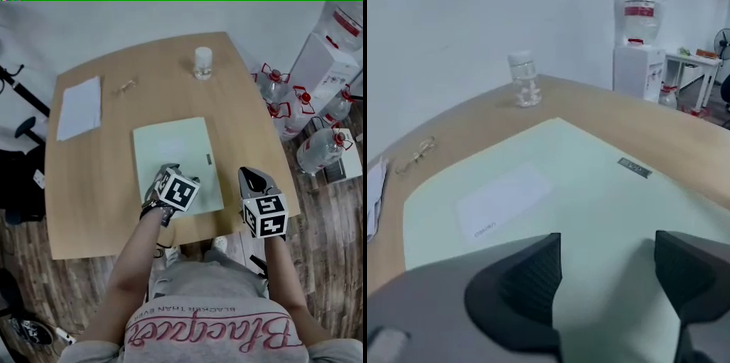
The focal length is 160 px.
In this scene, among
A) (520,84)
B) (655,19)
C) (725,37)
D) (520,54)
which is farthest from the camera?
(725,37)

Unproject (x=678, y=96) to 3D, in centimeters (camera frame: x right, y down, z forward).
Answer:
(213.3, -146.2, 185.3)

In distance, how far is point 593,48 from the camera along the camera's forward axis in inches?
29.83

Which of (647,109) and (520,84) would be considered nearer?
(647,109)

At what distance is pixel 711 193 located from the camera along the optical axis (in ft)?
0.451

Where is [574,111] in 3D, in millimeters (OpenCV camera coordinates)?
(54, -168, 362)

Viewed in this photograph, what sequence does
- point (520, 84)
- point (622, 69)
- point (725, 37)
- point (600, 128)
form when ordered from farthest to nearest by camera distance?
point (725, 37), point (622, 69), point (520, 84), point (600, 128)

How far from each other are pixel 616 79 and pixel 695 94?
2426 mm

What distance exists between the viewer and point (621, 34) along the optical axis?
28.49 inches

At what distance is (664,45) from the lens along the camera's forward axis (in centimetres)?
97.6

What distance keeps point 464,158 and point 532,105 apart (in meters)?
0.228

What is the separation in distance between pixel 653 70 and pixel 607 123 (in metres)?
0.934

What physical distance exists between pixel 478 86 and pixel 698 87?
3915 millimetres

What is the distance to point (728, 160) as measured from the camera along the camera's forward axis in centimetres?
15.2

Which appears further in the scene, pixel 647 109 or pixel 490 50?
pixel 490 50

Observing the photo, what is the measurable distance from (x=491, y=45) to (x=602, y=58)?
27.69 inches

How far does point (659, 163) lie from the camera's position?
0.197 meters

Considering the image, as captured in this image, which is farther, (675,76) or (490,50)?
(675,76)

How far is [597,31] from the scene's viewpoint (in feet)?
2.268

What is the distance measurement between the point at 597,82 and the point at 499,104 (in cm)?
76.5

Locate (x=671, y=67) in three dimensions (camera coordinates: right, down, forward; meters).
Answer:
(1.537, -1.564, 1.364)

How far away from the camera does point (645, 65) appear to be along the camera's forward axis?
27.65 inches

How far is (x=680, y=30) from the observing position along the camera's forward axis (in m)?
0.930
